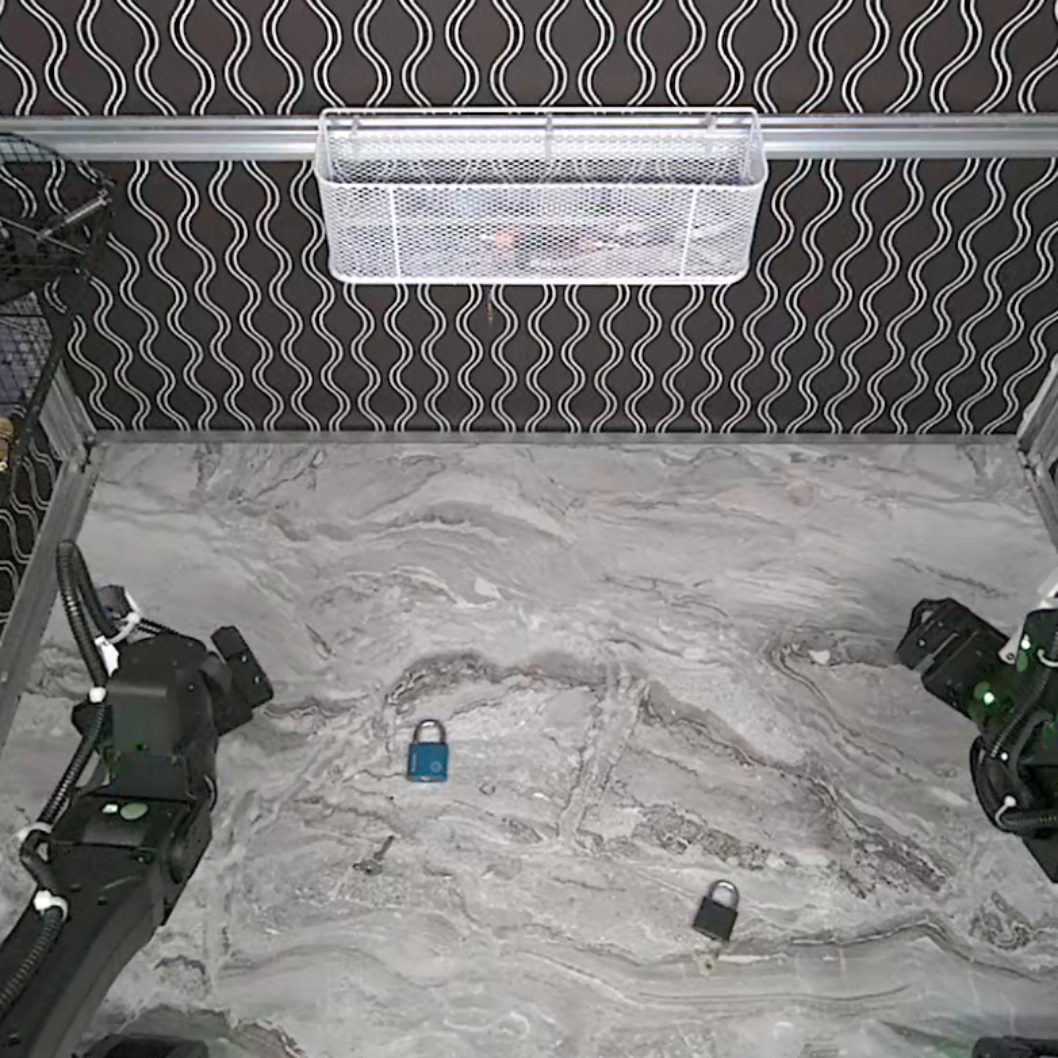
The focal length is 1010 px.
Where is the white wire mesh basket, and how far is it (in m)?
(666, 209), 0.959 m
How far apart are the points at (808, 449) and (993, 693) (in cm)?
52.3
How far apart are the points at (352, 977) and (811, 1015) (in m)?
0.377
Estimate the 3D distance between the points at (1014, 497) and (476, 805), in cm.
72.5
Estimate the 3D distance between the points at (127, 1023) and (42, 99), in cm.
82.2
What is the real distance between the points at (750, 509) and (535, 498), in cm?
24.7
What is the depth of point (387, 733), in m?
0.976
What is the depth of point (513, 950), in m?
0.851
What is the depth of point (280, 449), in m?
1.216
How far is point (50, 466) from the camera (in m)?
1.236
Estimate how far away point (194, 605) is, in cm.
109.0
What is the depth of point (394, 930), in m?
0.862
